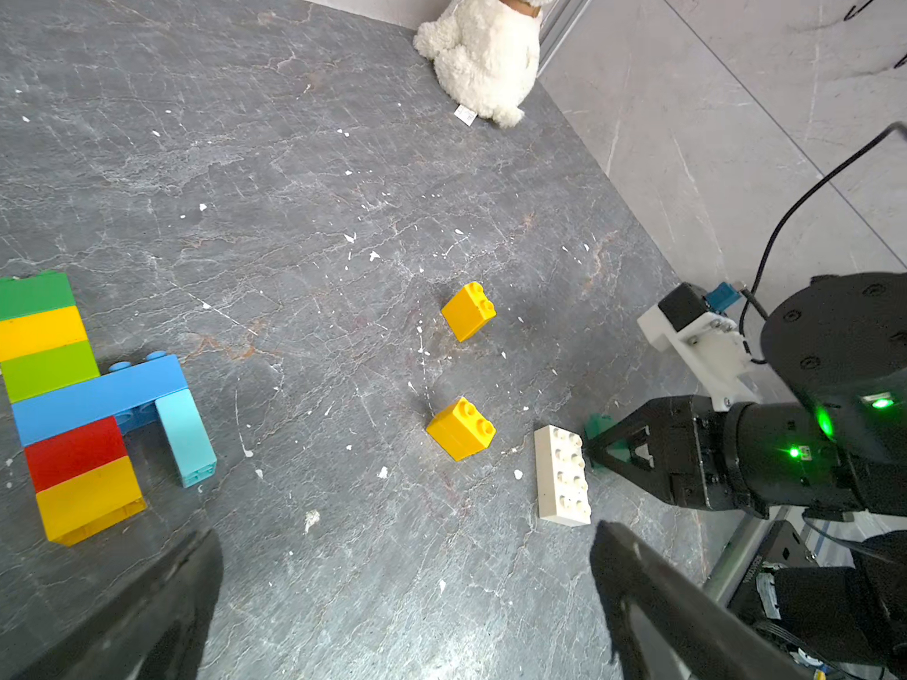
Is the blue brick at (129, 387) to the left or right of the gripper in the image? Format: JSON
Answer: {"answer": "left"}
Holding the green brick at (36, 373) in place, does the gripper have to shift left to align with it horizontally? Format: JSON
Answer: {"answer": true}
